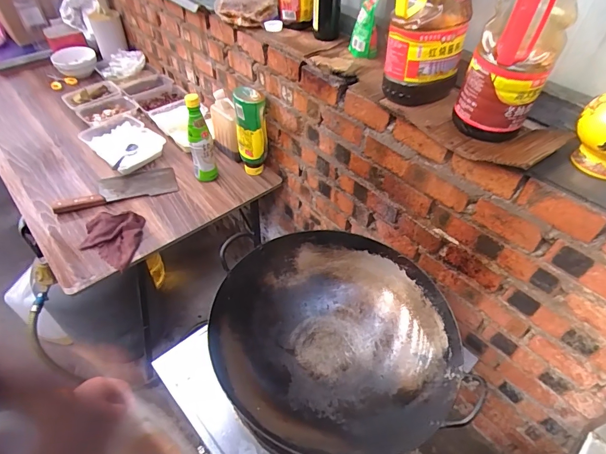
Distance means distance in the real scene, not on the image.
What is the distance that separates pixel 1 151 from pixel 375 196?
115.4 centimetres

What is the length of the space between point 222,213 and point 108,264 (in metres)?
0.292

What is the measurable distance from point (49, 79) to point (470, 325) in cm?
169.8

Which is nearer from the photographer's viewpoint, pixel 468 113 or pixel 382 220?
pixel 468 113

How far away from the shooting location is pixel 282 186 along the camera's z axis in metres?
1.151

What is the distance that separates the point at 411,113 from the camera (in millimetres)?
690

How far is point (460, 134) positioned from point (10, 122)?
1.435 metres

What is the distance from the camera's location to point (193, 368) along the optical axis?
77.5cm

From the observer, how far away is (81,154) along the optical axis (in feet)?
3.822

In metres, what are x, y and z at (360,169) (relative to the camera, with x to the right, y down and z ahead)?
(0.128, -0.127, 0.846)

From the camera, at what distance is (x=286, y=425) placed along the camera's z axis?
0.617 m

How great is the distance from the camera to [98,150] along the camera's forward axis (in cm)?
118.3

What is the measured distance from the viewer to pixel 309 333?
0.802 m

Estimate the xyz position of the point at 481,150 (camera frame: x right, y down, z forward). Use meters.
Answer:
(0.286, -0.124, 0.613)

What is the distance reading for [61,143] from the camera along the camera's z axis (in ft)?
3.985

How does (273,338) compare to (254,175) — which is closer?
(273,338)

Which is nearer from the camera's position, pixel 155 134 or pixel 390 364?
pixel 390 364

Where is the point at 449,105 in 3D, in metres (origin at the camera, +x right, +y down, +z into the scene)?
(0.274, -0.227, 0.713)

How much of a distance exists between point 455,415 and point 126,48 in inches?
66.94

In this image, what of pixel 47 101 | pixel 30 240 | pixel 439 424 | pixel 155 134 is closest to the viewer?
pixel 439 424

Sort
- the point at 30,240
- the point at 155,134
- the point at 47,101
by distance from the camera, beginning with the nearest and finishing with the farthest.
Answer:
the point at 30,240 < the point at 155,134 < the point at 47,101

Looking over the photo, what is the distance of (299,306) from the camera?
2.701ft

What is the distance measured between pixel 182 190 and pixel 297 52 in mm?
490
